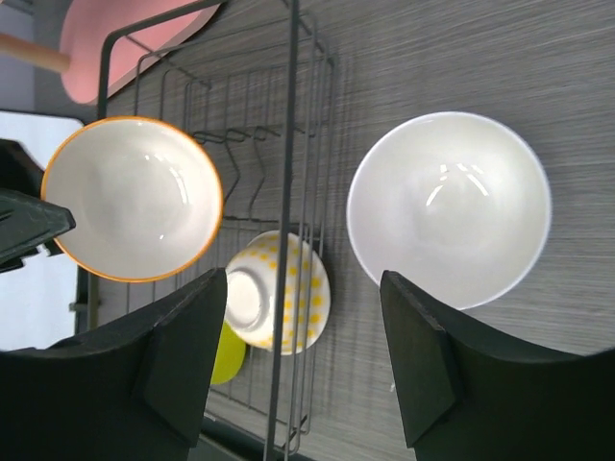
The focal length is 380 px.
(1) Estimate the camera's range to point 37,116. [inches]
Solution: 22.7 in
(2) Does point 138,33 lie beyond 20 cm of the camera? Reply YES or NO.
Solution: YES
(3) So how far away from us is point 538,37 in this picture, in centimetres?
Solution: 27.1 cm
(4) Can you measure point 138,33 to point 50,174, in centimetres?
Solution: 36.0 cm
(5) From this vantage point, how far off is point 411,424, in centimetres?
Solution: 10.3 cm
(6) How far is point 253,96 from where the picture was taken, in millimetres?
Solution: 423 mm
